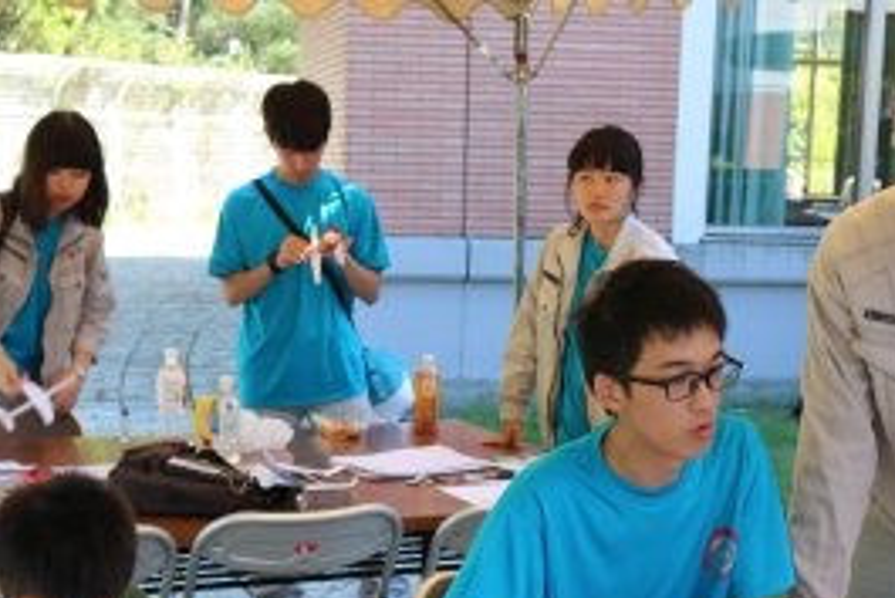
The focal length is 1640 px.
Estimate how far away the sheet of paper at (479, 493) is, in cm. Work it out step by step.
Edge pixels: (442, 491), (510, 483)
Real size ≈ 17.3 cm
Apparent size = √((510 - 442)² + (491 - 483)²) = 68 px
Distance from the camera = focal length · real size / apparent size = 1640 · 17.3 / 68 = 417.2 cm
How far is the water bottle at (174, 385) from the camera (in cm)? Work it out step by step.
Edge pixels: (170, 346), (172, 433)
Real size ≈ 24.8 cm
Apparent size = √((172 - 170)² + (433 - 346)²) = 87 px
Distance from the camera = focal length · real size / apparent size = 1640 · 24.8 / 87 = 467.5 cm
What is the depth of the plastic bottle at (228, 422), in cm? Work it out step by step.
Edge pixels: (228, 374), (226, 457)
Real size ≈ 22.6 cm
Apparent size = √((228 - 226)² + (457 - 374)²) = 83 px
Distance from the camera = focal length · real size / apparent size = 1640 · 22.6 / 83 = 446.6 cm
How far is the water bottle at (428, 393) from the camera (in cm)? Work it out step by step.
Edge pixels: (426, 354), (425, 443)
Real size ≈ 26.4 cm
Apparent size = √((426 - 425)² + (443 - 354)²) = 89 px
Distance from the camera = focal length · real size / apparent size = 1640 · 26.4 / 89 = 486.5 cm
